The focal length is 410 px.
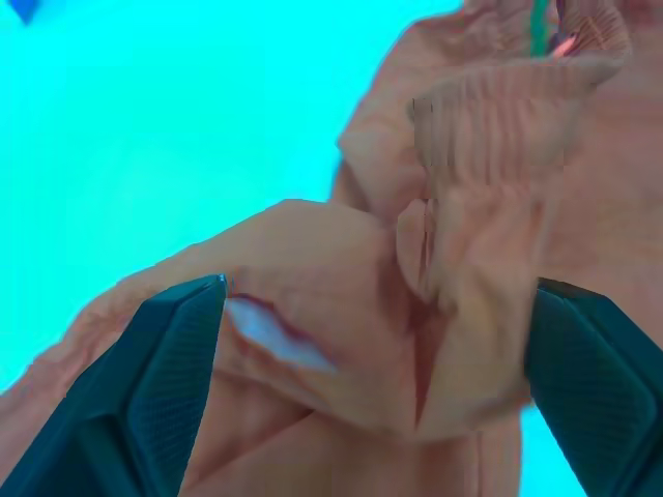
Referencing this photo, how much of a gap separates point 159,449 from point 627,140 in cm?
19.3

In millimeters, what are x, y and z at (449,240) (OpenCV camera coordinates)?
(24, -2, 84)

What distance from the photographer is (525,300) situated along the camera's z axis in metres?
0.08

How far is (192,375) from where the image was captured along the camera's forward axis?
0.273 ft

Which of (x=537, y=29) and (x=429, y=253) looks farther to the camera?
(x=537, y=29)

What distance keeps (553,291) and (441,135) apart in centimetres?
4.0

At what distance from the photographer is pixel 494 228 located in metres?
0.08

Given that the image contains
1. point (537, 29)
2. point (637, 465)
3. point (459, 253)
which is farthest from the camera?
point (537, 29)

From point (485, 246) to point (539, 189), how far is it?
18mm

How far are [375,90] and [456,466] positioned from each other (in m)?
0.17

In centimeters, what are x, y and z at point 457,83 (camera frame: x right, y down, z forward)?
(2.7, -3.6, 8.9)

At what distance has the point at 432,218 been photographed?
0.293ft

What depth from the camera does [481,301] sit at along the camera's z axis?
0.08 m

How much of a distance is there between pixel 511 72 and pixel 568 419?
7.1 cm

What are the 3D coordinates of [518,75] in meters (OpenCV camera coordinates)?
(0.039, -0.037, 0.086)

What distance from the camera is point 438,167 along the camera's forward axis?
9.0 cm

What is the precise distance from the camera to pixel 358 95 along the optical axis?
0.23 meters

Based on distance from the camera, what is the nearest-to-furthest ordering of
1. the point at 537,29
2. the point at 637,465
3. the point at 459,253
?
the point at 637,465 < the point at 459,253 < the point at 537,29

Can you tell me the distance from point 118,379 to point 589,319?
7.9 centimetres

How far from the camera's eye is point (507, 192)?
0.09 metres

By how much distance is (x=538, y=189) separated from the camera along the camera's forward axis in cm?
8.6

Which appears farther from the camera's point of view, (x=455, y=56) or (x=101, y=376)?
(x=455, y=56)

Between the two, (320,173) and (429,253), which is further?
(320,173)
